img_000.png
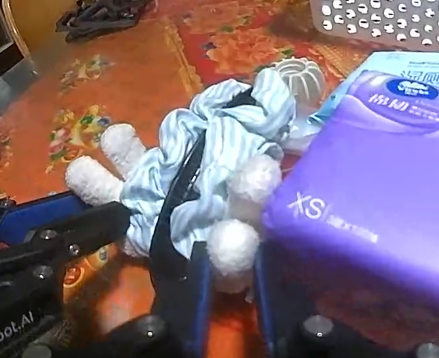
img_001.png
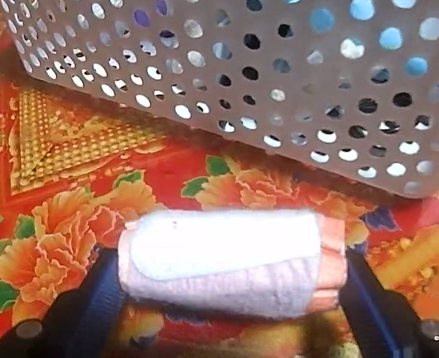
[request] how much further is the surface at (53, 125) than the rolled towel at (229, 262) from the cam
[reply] Just about 9.4cm.
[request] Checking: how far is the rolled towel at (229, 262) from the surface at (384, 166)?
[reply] I get 8.6cm.
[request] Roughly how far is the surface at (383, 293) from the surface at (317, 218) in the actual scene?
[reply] 3.3cm
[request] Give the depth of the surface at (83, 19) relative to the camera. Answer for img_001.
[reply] Depth: 15.2cm.
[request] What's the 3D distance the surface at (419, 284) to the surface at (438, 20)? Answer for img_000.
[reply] About 24.2cm.
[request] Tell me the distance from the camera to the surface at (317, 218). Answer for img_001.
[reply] Looks like 11.5cm.
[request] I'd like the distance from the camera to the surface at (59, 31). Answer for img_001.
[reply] 16.4cm from the camera.
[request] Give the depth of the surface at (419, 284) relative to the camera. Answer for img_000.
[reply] Somewhere near 8.8cm.
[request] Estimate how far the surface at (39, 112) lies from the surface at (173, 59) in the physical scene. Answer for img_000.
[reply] roughly 14.7cm
